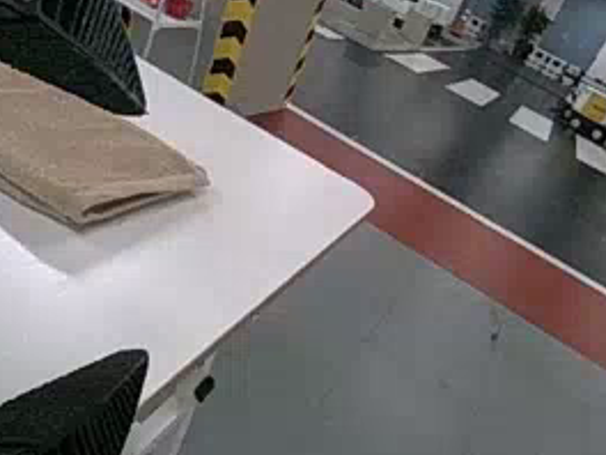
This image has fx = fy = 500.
Input: Along the viewing direction, how far away is the spot at x=405, y=214? A rough figure will do. Tell me briefly.
Output: Roughly 269 centimeters.
Input: Along the viewing direction, how far away is the spot at x=490, y=283? A rough figure will do. Tell me briefly.
Output: Roughly 238 centimeters.
Input: Along the viewing direction, how far away is the spot at x=586, y=270? A rough figure will do. Tell me briefly.
Output: Roughly 301 centimeters.
Input: Along the viewing direction, how far away is the spot at x=483, y=292? A rough figure will do. Tell me briefly.
Output: Roughly 228 centimeters.
Input: Along the viewing direction, how far away is the spot at x=471, y=47? A rough figure will do. Tell me briefly.
Output: Roughly 910 centimeters.
